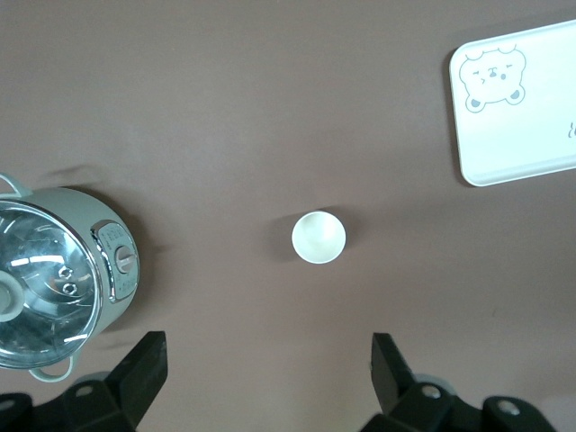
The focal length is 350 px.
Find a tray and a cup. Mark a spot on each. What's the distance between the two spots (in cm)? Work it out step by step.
Tray: pixel (513, 80), depth ≈ 54.0 cm
Cup: pixel (319, 234), depth ≈ 54.6 cm
Difference in the image plane ≈ 38.7 cm
Depth difference = 54.6 - 54.0 = 0.6 cm
Distance = sqrt(difference in the image plane^2 + depth difference^2) = sqrt(38.7^2 + 0.6^2) = 38.7 cm
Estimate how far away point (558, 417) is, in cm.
64.7
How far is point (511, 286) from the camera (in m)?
0.602
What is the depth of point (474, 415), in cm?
10.1
